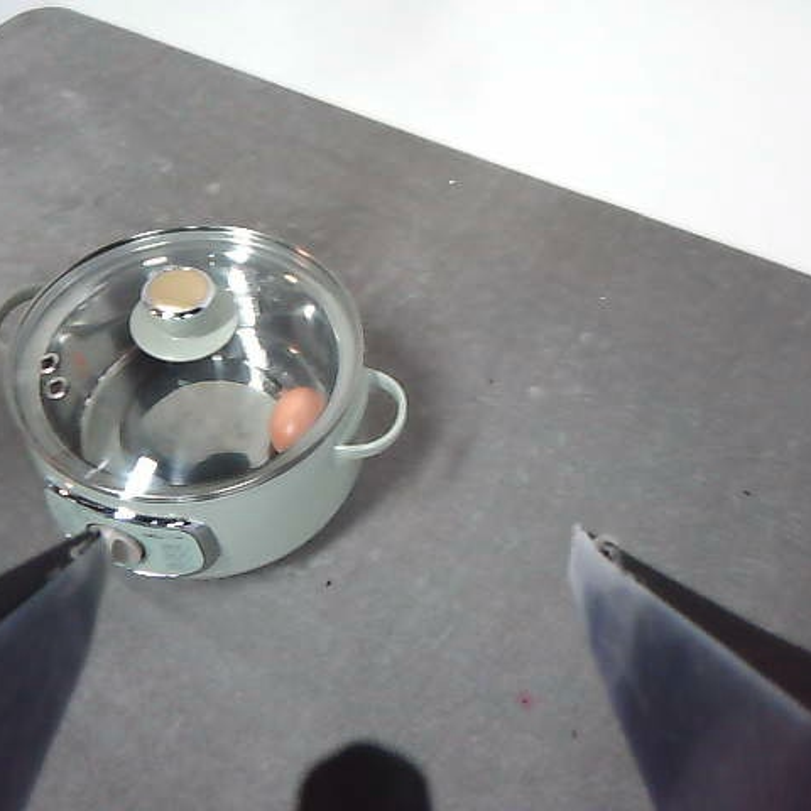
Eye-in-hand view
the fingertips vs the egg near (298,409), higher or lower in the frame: lower
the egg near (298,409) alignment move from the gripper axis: left 4.1 centimetres, down 13.4 centimetres
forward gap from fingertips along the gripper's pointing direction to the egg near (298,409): 40.3 centimetres
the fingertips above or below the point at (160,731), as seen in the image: above
